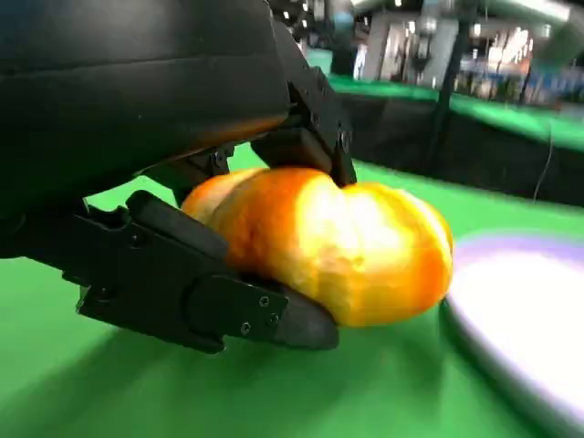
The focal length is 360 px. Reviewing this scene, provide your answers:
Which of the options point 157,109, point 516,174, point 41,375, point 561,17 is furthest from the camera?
point 561,17

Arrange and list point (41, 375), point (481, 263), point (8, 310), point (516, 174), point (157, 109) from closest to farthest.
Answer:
point (157, 109)
point (41, 375)
point (8, 310)
point (481, 263)
point (516, 174)

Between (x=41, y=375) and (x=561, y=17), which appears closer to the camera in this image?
(x=41, y=375)

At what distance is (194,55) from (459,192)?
1.539 feet

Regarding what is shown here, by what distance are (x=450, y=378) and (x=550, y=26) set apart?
147.6cm

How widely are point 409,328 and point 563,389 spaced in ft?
0.21

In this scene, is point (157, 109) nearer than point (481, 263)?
Yes

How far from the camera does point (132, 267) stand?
78 mm

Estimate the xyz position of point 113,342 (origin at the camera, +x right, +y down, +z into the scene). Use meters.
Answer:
(-0.073, 0.049, 0.141)

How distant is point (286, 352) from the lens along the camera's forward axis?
0.15 m

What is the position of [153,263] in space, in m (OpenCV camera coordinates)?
(-0.032, 0.010, 0.080)

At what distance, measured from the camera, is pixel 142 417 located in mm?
113

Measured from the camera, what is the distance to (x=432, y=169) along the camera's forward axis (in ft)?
2.74

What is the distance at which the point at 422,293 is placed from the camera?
4.72 inches

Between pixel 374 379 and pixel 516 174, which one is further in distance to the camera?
pixel 516 174

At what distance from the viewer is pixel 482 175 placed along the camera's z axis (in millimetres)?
795

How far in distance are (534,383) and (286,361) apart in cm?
8.8

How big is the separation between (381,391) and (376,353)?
0.02m

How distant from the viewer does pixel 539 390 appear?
0.12m

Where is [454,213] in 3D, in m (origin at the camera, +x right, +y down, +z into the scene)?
(0.167, -0.008, 0.379)

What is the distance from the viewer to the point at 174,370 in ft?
0.43

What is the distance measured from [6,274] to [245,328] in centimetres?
15.3

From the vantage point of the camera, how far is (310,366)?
143mm
